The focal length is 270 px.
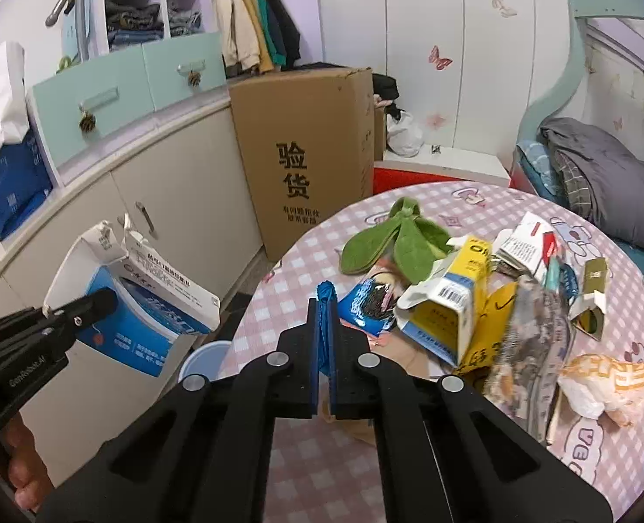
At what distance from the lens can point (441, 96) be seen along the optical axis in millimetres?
1108

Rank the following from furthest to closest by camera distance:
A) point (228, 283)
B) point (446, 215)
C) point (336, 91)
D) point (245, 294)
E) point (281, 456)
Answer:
point (245, 294) → point (228, 283) → point (336, 91) → point (446, 215) → point (281, 456)

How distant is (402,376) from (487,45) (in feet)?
5.029

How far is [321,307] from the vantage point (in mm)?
121

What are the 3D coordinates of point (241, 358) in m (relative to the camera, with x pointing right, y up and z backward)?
(-0.063, -0.078, -0.198)

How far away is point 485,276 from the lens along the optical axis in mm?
182

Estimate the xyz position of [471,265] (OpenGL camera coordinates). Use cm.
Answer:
(11.0, -0.5, -17.6)

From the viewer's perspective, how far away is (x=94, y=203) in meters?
0.457

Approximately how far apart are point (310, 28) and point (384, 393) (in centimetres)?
154.3

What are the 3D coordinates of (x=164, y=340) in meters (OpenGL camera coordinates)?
(-0.124, -0.065, -0.181)

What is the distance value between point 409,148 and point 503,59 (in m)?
0.754

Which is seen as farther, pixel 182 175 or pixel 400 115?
pixel 400 115

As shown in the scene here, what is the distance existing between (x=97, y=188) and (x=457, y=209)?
0.733 meters

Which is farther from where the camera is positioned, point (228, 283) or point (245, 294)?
point (245, 294)

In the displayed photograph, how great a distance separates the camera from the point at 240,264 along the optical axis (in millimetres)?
1144

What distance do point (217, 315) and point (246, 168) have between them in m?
0.900

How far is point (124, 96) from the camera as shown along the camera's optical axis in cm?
49.6

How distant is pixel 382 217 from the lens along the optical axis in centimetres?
31.8

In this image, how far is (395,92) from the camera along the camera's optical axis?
1.088 metres

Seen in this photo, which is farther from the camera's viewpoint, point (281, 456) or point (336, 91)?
point (336, 91)

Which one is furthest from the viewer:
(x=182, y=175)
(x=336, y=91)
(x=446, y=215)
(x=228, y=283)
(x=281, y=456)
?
(x=228, y=283)

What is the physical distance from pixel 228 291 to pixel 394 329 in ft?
3.300

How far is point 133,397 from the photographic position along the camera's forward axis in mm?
627
